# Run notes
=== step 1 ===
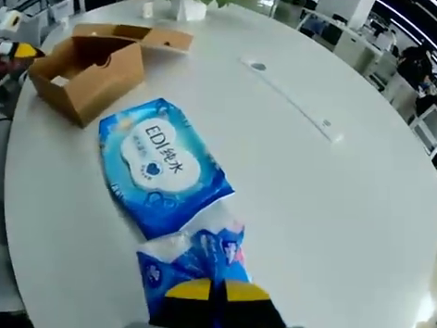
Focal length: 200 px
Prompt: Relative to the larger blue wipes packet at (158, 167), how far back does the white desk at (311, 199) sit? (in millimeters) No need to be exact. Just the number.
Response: 46

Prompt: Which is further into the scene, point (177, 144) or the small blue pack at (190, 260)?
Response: point (177, 144)

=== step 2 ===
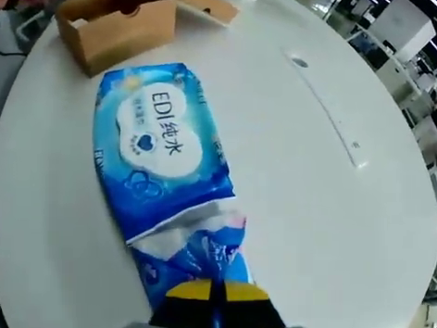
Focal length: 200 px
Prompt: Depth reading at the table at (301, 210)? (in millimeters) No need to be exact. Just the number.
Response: 211

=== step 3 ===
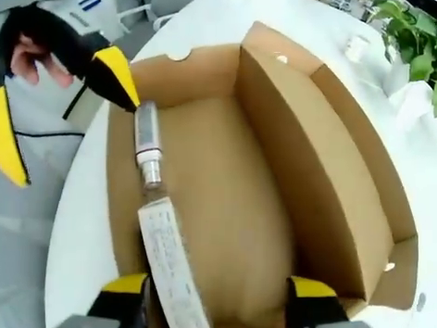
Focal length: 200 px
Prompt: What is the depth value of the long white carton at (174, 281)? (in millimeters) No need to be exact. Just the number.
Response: 112

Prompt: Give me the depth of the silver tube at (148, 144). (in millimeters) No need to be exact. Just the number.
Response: 204

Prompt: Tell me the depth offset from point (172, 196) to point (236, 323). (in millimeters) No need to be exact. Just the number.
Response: -66

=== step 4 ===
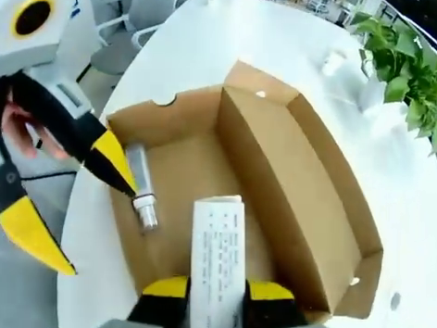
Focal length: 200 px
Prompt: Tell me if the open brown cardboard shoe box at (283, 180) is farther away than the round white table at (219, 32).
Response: no

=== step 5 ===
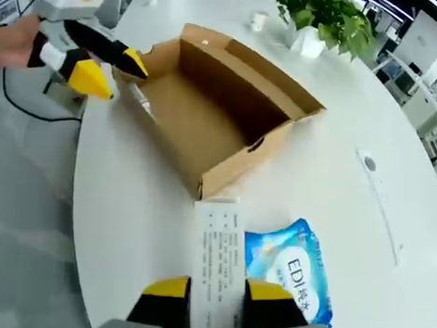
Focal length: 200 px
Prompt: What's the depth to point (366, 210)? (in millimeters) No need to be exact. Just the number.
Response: 297

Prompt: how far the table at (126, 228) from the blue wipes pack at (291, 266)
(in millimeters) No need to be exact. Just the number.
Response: 221

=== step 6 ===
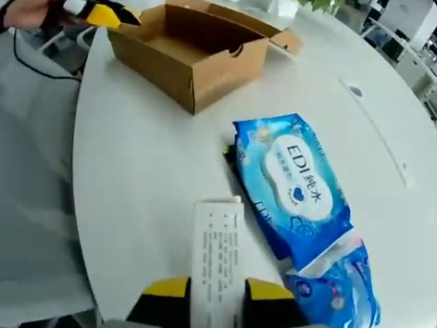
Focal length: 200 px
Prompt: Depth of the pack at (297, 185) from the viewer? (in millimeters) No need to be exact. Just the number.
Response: 202

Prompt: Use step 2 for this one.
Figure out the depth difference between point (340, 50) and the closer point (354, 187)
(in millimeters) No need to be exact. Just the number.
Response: 286

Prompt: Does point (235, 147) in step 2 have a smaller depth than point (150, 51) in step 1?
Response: yes

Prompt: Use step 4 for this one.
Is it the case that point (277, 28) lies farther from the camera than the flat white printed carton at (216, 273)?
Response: yes

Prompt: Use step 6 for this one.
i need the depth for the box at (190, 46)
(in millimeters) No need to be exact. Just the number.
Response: 374

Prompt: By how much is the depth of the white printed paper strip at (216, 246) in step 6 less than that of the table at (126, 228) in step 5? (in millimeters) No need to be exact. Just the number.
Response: 142

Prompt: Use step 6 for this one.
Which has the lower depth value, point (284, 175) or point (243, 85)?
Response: point (284, 175)

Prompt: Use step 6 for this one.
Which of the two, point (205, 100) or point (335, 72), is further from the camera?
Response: point (335, 72)

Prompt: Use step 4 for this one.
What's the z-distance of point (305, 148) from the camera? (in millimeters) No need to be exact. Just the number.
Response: 270

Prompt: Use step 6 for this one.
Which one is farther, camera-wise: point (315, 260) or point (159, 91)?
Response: point (159, 91)

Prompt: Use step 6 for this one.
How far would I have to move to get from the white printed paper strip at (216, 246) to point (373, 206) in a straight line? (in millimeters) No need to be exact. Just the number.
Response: 292

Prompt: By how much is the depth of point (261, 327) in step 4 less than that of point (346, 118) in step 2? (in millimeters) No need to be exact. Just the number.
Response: 269

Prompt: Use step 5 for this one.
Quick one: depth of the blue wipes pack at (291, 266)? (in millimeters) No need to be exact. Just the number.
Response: 201

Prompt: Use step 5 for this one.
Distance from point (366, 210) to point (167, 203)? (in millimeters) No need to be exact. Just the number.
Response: 369

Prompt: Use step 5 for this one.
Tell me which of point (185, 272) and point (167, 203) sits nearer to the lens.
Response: point (185, 272)

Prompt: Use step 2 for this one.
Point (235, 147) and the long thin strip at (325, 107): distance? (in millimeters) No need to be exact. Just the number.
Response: 218

